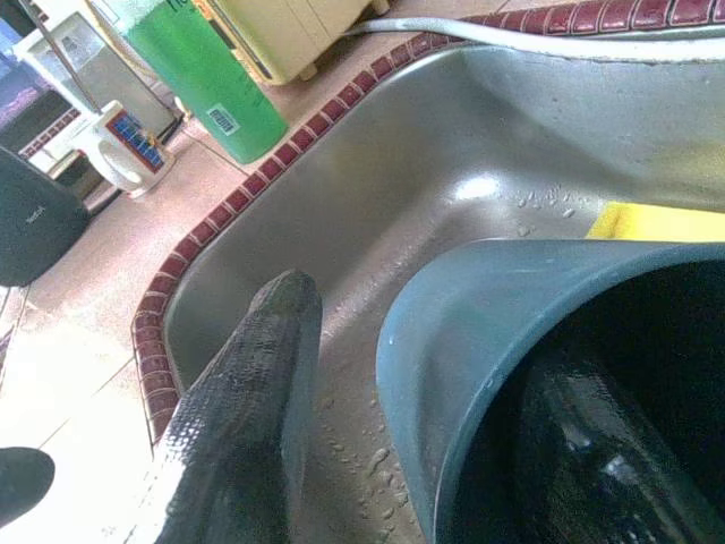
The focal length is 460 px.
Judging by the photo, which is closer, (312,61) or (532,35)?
(532,35)

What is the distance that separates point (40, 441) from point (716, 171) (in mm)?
407

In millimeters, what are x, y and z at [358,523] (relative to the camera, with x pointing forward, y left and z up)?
(302, 3, -172)

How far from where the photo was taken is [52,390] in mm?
304

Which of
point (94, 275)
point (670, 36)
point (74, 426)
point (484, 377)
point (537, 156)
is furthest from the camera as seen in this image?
point (94, 275)

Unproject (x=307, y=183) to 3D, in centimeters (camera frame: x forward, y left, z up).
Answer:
(39.6, 4.9, 7.2)

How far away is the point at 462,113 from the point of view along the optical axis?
0.371 metres

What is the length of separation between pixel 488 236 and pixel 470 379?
353 mm

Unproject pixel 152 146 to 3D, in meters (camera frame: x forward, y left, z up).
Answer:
(0.537, 0.251, 0.141)

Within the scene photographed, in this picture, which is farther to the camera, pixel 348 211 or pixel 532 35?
pixel 348 211

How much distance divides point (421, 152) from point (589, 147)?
0.155 metres

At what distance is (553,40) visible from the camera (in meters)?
0.256

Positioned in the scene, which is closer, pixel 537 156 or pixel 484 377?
pixel 484 377

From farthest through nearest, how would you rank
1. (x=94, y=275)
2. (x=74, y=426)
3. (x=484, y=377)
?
(x=94, y=275), (x=74, y=426), (x=484, y=377)

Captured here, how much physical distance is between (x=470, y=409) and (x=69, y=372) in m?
0.332

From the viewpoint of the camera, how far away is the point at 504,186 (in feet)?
1.308

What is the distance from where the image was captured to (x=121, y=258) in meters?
0.412

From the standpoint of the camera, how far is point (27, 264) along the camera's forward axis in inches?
21.28

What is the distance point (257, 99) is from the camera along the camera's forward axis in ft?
1.277

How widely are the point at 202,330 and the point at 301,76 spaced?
0.271m

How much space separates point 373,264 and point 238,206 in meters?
0.137

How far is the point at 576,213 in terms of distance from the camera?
34.6 cm

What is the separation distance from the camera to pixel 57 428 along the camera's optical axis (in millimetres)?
267
